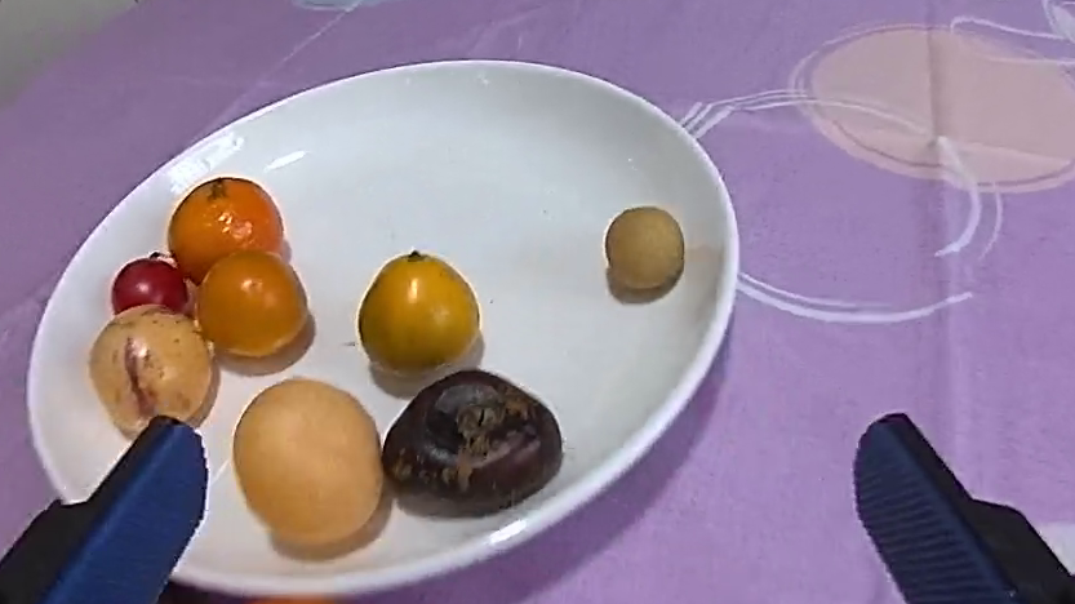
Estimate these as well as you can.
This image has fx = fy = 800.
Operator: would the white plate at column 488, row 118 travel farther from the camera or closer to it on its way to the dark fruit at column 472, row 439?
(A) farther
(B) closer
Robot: (B) closer
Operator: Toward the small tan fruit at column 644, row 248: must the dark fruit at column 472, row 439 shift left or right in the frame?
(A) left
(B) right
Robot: (B) right
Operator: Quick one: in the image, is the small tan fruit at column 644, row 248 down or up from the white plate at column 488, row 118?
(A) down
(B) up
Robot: (A) down
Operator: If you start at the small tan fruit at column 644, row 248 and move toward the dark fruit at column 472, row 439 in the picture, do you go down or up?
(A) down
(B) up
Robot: (A) down
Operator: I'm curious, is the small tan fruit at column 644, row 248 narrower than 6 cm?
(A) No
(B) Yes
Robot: (B) Yes
